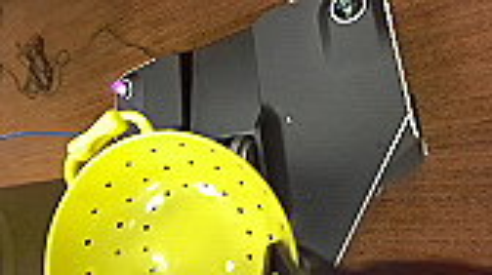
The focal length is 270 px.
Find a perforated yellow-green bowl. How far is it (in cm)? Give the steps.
Location: (168, 209)
Opposite edges: (65, 191), (270, 191)
Apparent size = 270 - 65 = 205 px
True size ≈ 10.8 cm
Depth = focal length × true size / apparent size = 270 × 10.8 / 205 = 14.2 cm
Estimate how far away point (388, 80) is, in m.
0.396
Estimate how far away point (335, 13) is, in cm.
43.9
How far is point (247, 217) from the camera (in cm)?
15.3
